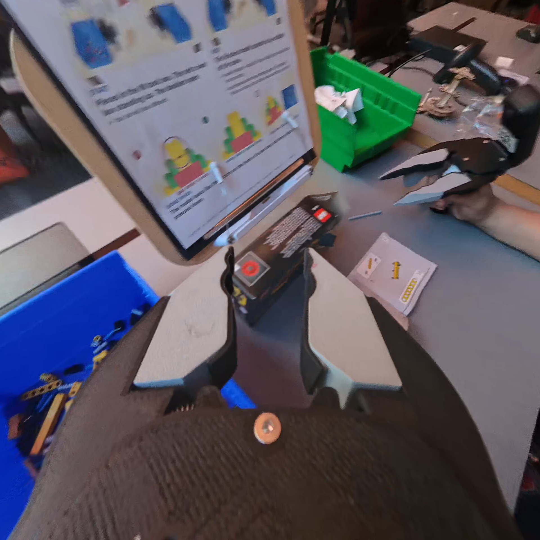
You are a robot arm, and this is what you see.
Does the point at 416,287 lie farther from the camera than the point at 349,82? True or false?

False

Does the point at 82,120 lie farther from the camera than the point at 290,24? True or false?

False

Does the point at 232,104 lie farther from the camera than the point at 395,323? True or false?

True

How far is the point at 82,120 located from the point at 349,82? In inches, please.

24.1 in

